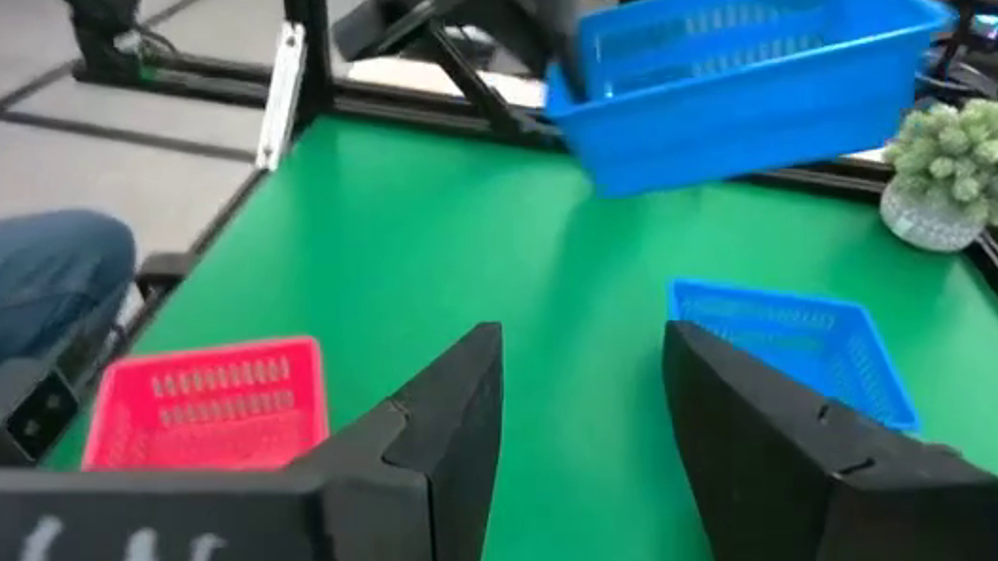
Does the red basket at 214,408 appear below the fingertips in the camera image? Yes.
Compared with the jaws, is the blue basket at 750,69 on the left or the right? From what I can see, right.
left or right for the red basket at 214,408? I'd say left.
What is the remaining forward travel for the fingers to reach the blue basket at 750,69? 14.1 centimeters more.
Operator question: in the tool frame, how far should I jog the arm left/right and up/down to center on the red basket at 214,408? The in-plane displacement from the gripper axis to the red basket at 214,408 amounts to 19.8 centimeters to the left and 16.8 centimeters down.
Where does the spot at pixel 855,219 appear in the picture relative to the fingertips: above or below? In the picture, the spot at pixel 855,219 is above the fingertips.
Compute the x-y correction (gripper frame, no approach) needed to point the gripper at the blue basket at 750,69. You'd move 7.4 centimeters to the right and 3.6 centimeters up.
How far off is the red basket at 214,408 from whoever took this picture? Roughly 37.0 centimeters from the viewpoint.
